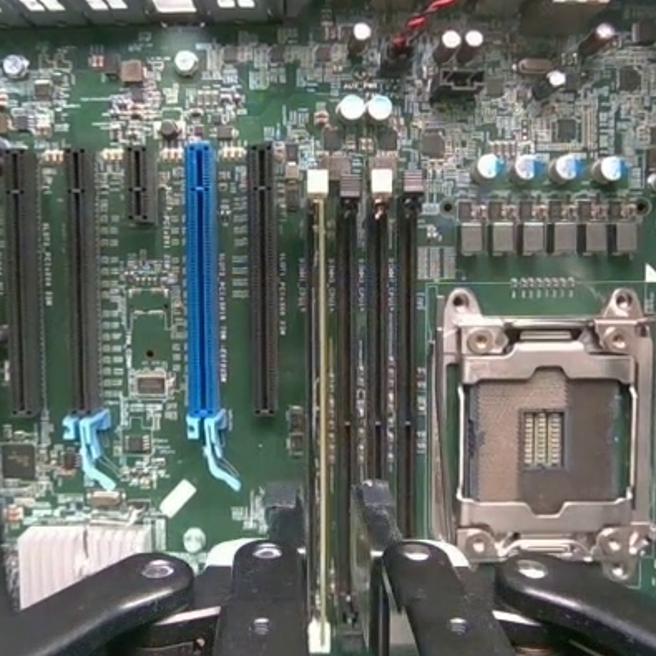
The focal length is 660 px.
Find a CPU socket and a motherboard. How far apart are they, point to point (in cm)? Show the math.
CPU socket: pixel (555, 424), depth ~ 22.5 cm
Motherboard: pixel (304, 261), depth ~ 22.5 cm
Difference across the image ~ 10.3 cm
Depth difference = 22.5 - 22.5 = 0.0 cm
Distance = sqrt(difference across the image**2 + depth difference**2) = sqrt(10.3**2 + 0.0**2) = 10.3 cm
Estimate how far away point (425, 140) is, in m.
0.222
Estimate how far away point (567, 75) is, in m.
0.220
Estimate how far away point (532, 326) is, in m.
0.222
